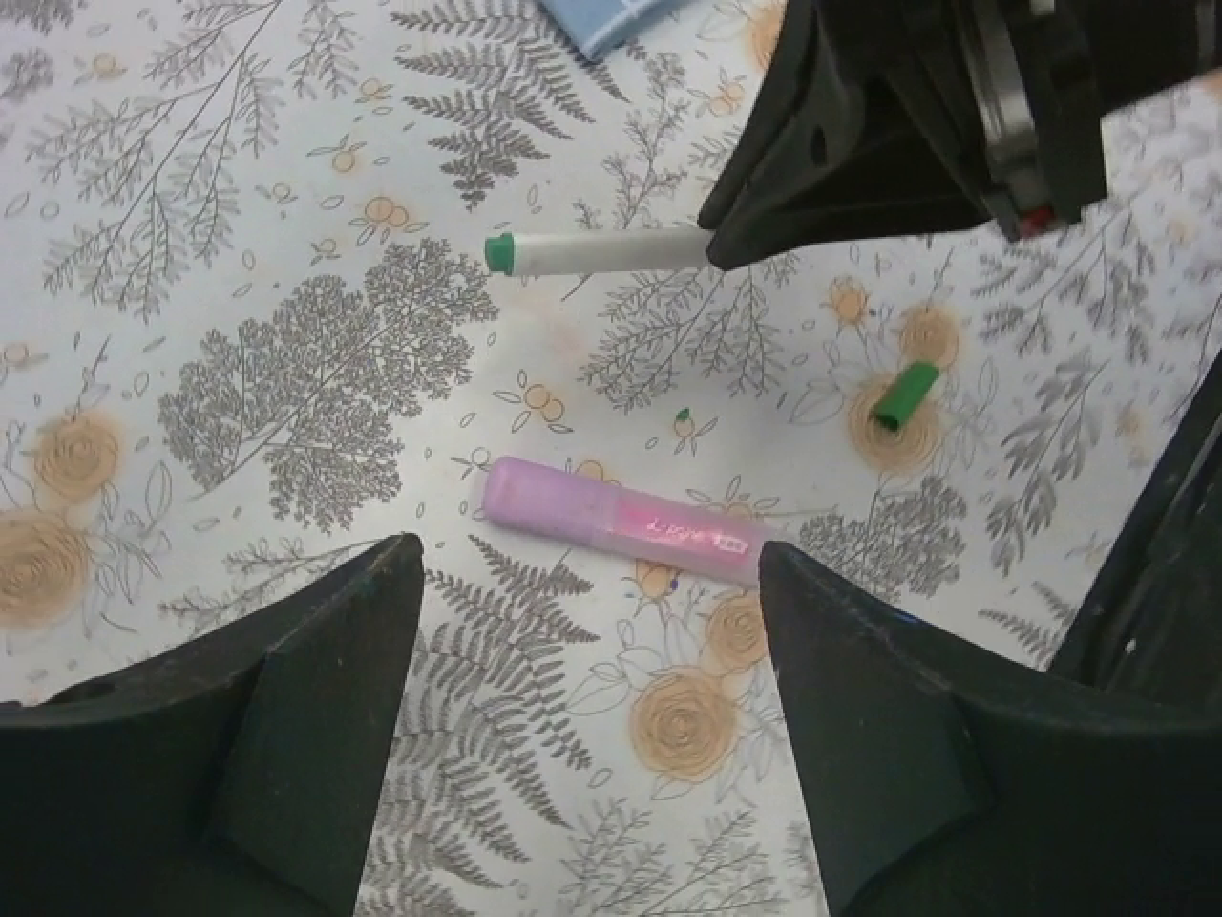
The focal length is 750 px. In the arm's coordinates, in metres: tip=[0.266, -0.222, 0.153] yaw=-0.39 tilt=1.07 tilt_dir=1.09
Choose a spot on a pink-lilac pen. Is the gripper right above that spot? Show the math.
Pink-lilac pen: pixel (531, 497)
Going straight down, the gripper lands at: (538, 580)
Offset right in the image ~ -0.004 m
Offset up in the image ~ 0.029 m
Image right, in the arm's axes = (cos(yaw), sin(yaw)) = (cos(-0.39), sin(-0.39)) = (0.925, -0.380)
Image up, in the arm's axes = (-sin(yaw), cos(yaw)) = (0.380, 0.925)
Move = offset right * image right + offset up * image up = -0.004 * (0.925, -0.380) + 0.029 * (0.380, 0.925) = (0.007, 0.028) m
New position = tip + move = (0.266, -0.222) + (0.007, 0.028) = (0.273, -0.194) m
Length of the move = sqrt(0.007**2 + 0.028**2) = 0.029 m
Lined up (within 0.02 m)? 0.029 >= 0.02, so no
